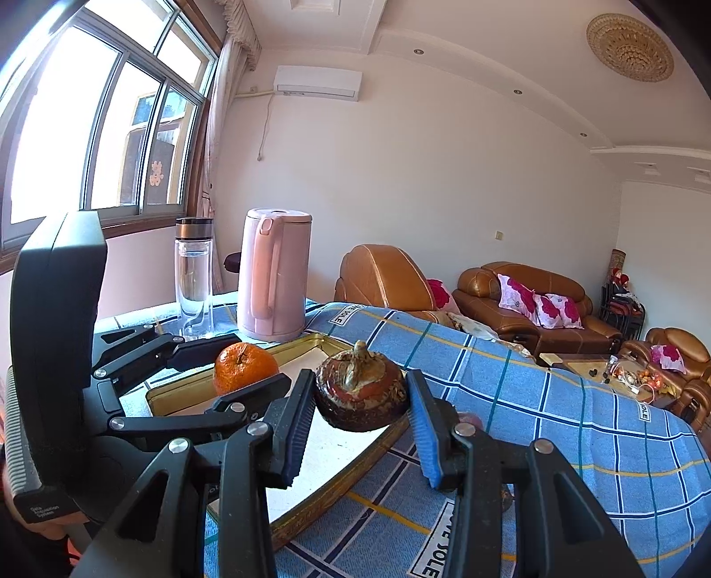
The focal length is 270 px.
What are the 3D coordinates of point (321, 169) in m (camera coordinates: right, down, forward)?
(-0.345, -1.253, 2.265)

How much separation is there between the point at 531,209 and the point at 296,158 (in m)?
2.594

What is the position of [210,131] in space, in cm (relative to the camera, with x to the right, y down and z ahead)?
(-119.1, -140.7, 162.7)

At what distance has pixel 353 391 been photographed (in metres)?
0.101

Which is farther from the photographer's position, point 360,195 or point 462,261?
point 462,261

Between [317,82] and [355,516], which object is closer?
[355,516]

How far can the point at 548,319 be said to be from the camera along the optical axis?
2090mm

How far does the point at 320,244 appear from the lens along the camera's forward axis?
249.9 cm

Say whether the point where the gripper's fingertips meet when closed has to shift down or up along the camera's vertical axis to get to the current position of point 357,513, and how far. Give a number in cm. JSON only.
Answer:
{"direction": "down", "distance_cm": 14.8}

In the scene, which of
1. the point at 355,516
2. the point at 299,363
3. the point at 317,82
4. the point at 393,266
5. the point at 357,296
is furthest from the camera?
the point at 317,82

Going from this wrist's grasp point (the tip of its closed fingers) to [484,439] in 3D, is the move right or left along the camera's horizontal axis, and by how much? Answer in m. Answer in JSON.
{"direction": "right", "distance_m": 0.036}

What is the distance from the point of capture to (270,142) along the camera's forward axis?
2115 mm

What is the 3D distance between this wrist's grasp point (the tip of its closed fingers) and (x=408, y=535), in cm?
17.1

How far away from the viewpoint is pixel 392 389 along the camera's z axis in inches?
4.07

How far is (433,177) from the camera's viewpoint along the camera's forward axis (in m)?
2.380

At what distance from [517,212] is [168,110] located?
3.492 meters

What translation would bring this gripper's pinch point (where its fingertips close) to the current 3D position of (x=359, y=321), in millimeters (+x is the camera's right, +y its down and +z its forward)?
(0, -8, 376)

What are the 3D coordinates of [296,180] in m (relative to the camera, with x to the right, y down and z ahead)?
(-0.574, -1.151, 2.278)

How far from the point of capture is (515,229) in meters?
2.600

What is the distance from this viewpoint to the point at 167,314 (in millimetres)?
432

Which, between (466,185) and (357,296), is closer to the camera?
(357,296)

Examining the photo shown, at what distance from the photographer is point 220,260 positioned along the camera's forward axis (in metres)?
2.399

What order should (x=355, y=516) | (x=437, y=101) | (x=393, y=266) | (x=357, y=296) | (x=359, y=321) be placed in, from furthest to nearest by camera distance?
(x=437, y=101) > (x=357, y=296) > (x=393, y=266) > (x=359, y=321) > (x=355, y=516)

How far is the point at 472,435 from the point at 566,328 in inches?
114.34

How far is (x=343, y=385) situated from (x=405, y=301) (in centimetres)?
120.4

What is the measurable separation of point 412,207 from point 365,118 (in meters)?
0.990

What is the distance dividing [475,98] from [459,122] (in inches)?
16.67
